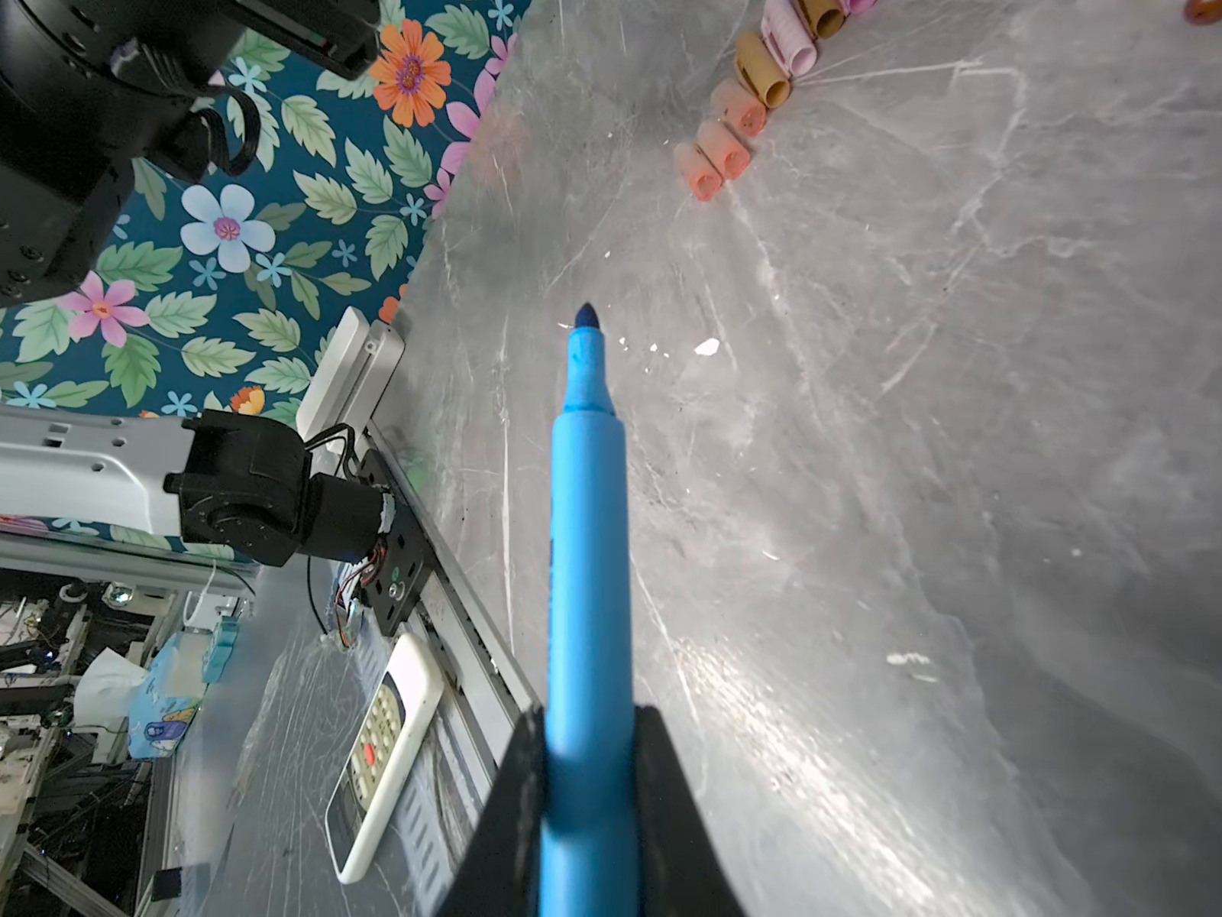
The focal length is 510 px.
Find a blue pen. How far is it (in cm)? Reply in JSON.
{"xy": [587, 829], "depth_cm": 6.6}
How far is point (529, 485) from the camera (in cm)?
32.8
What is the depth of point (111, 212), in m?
0.22
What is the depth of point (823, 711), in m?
0.17
